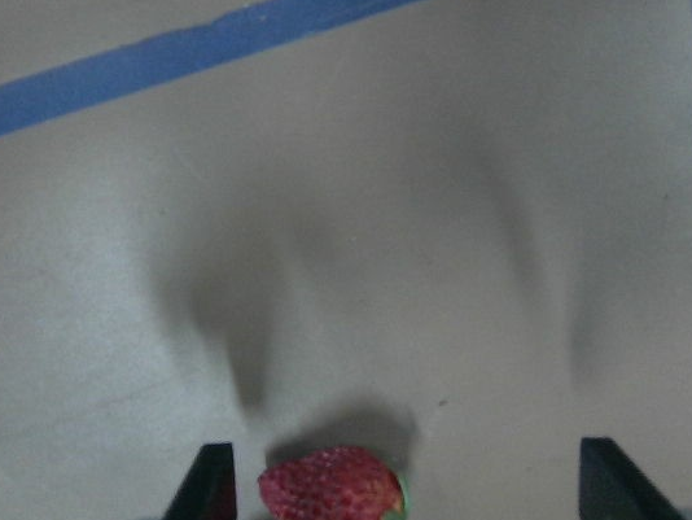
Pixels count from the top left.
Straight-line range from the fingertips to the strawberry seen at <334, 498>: 0.022 m.
